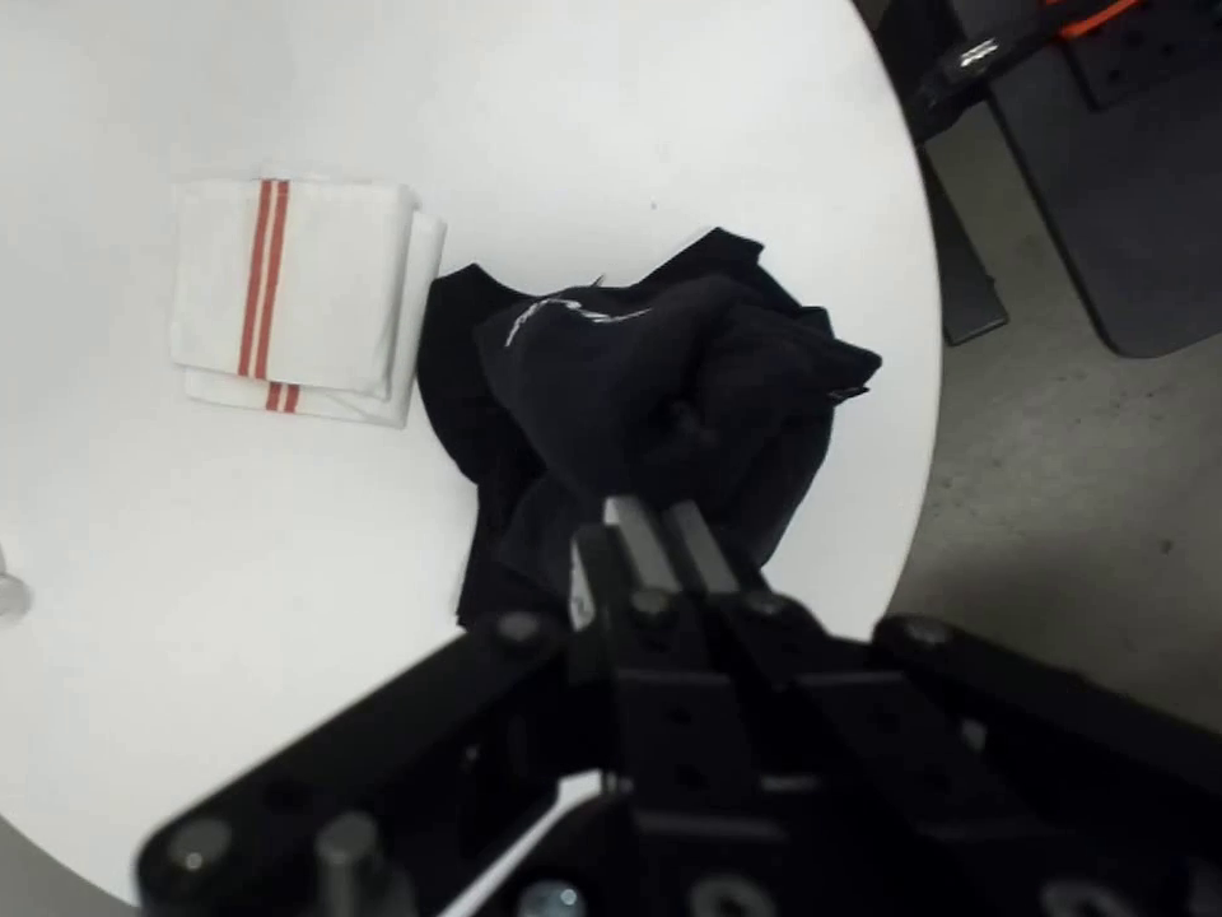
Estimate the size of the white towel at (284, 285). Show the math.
Actual span ≈ 13.8 cm
Edge pixels: (272, 381), (299, 181)
Apparent span = √((299 - 272)² + (381 - 181)²) = 202 px
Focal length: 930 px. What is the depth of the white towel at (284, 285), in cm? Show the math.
Distance from the camera = focal length × actual span / apparent span = 930 × 13.8 / 202 = 63.5 cm
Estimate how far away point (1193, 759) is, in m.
0.099
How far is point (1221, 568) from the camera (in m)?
1.226
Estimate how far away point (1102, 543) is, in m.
1.263
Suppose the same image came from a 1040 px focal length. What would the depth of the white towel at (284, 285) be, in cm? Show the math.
Distance from the camera = focal length × actual span / apparent span = 1040 × 13.8 / 202 = 71.0 cm
